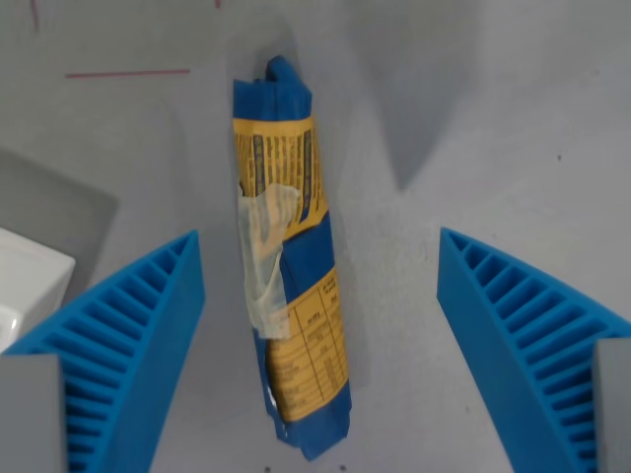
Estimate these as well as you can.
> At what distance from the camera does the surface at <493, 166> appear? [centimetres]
The camera is 23.2 centimetres from the surface at <493, 166>.
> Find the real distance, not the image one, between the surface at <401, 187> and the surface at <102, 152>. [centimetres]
Just about 11.7 centimetres.
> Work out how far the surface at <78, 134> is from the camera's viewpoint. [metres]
It's 0.228 metres away.
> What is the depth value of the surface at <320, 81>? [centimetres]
Maybe 22.0 centimetres.
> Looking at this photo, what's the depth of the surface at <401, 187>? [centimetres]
It's 23.5 centimetres away.
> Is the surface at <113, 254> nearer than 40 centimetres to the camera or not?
Yes
